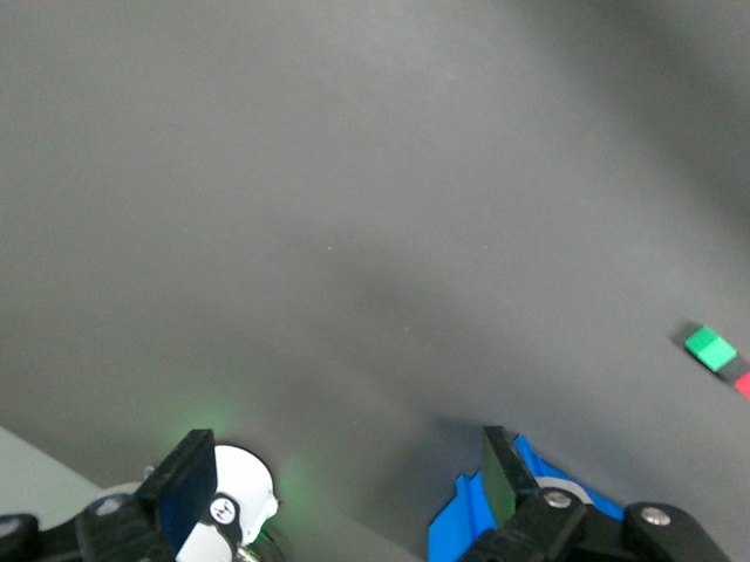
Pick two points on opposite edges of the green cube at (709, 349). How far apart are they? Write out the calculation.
Physical size ≈ 4.0 cm
Opposite edges: (700, 360), (721, 337)
Apparent size = √((721 - 700)² + (360 - 337)²) = 31 px
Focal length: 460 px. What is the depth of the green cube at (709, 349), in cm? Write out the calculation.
Distance = focal length · physical size / apparent size = 460 · 4.0 / 31 = 59.4 cm
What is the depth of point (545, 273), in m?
0.615
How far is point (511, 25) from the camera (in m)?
0.522
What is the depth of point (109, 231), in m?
0.649
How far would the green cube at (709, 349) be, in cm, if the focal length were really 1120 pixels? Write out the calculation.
Distance = focal length · physical size / apparent size = 1120 · 4.0 / 31 = 144.5 cm
